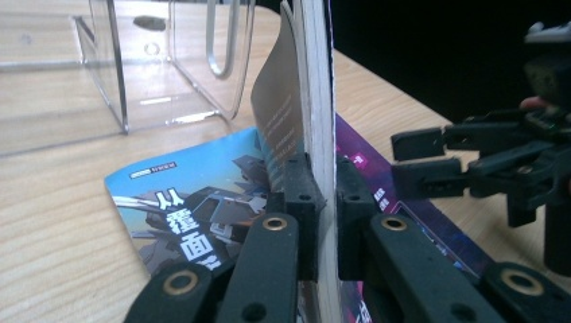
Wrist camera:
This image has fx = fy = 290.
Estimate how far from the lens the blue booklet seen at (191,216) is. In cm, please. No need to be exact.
Somewhere near 17 centimetres.
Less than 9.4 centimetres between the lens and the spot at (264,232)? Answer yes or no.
Yes.
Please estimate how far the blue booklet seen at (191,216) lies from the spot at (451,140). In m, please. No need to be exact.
0.20 metres
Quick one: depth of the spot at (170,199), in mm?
176 millimetres.
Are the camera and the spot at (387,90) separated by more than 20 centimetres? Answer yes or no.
Yes.
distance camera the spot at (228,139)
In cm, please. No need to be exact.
About 23 centimetres from the camera.
